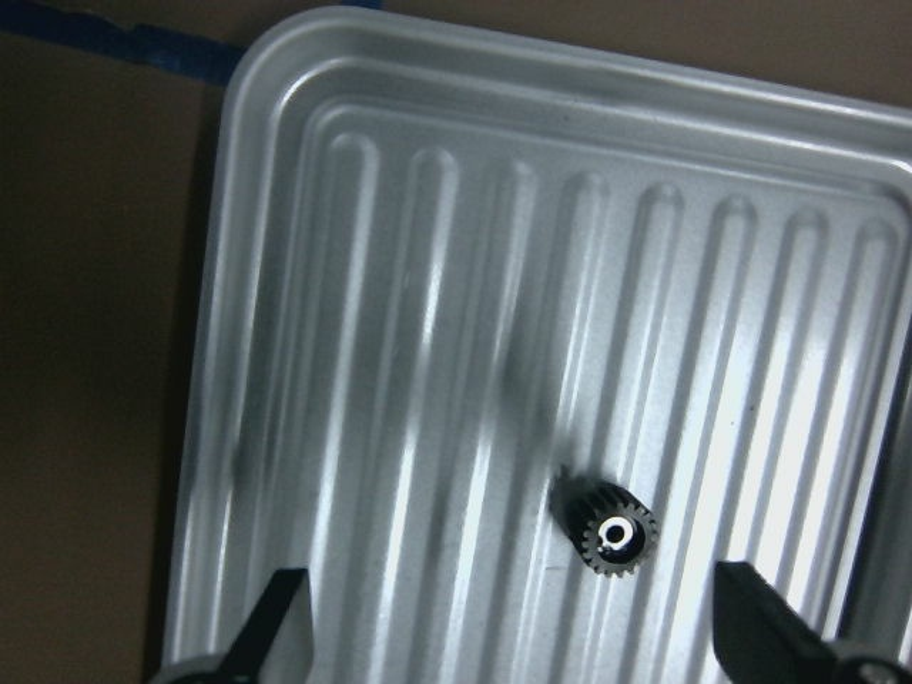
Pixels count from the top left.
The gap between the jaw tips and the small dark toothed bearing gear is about three centimetres.
